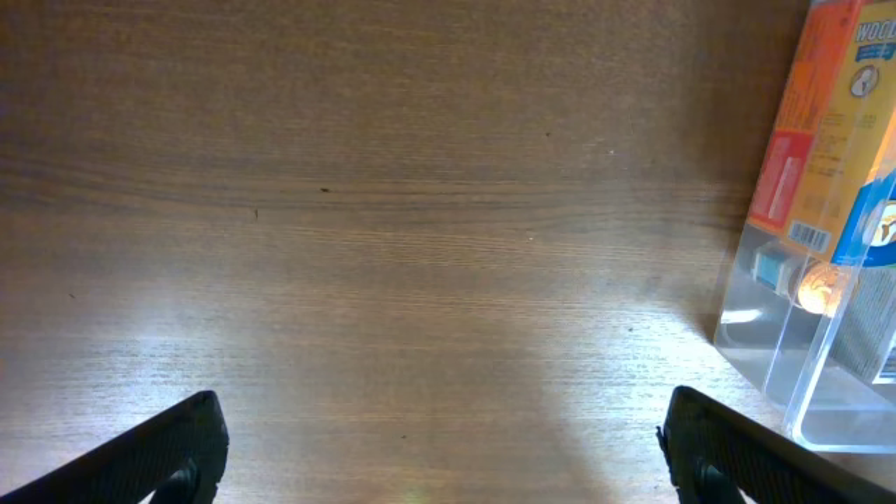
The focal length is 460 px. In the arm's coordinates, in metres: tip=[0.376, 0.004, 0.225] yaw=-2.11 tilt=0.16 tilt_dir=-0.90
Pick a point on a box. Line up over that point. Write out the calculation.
Box: at (807, 321)
Where the gripper would land: (430, 196)
Error right in the image ≈ 0.236 m
Error up in the image ≈ -0.064 m
Image right, in the arm's axes = (cos(yaw), sin(yaw)) = (cos(-2.11), sin(-2.11)) = (-0.513, -0.858)
Image up, in the arm's axes = (-sin(yaw), cos(yaw)) = (0.858, -0.513)
Move = error right * image right + error up * image up = 0.236 * (-0.513, -0.858) + (-0.064) * (0.858, -0.513) = (-0.176, -0.170) m
Target = tip + move = (0.376, 0.004) + (-0.176, -0.170) = (0.200, -0.166) m
Distance to move = sqrt((-0.176)^2 + (-0.170)^2) = 0.245 m
Lined up to begin with (within 0.02 m)? 0.245 >= 0.02, so no
